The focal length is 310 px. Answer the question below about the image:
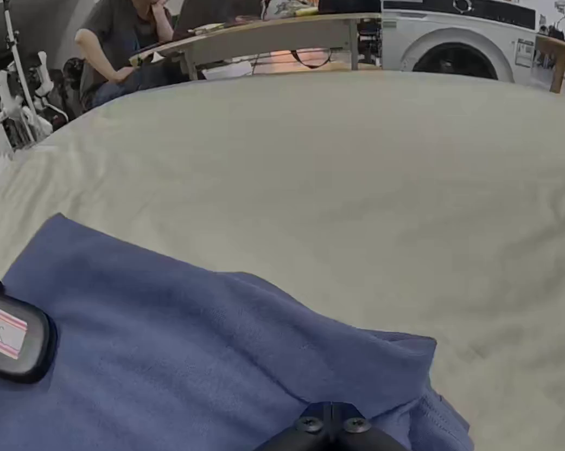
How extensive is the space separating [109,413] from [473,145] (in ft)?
1.398

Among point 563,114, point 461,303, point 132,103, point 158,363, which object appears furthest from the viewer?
point 132,103

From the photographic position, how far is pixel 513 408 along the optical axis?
9.5cm

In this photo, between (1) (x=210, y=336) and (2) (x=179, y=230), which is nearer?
(1) (x=210, y=336)

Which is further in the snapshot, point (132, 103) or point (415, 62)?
point (415, 62)

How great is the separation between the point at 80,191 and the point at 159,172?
13.3cm

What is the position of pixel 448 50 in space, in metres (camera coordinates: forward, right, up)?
(0.941, 0.586, 0.689)

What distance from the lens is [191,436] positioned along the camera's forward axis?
14.8 cm

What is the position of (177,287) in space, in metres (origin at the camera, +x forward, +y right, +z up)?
(0.194, -0.070, -0.039)

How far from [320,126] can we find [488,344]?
335mm

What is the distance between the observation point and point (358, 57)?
1.125m

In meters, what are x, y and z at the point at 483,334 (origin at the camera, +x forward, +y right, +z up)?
(0.130, 0.104, -0.055)

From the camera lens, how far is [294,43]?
1.067 metres

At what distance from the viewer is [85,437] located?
0.148 meters

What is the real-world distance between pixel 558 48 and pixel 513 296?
1225 mm

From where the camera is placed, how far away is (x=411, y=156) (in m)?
0.294

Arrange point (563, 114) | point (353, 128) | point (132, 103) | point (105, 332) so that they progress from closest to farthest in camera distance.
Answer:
point (105, 332)
point (353, 128)
point (563, 114)
point (132, 103)

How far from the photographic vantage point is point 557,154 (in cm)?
28.2

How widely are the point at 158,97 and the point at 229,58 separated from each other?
21.35 inches

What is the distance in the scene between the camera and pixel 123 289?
8.22 inches

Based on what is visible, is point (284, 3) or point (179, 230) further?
point (284, 3)

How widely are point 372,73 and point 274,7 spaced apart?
70.6 centimetres

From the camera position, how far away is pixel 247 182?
11.45 inches
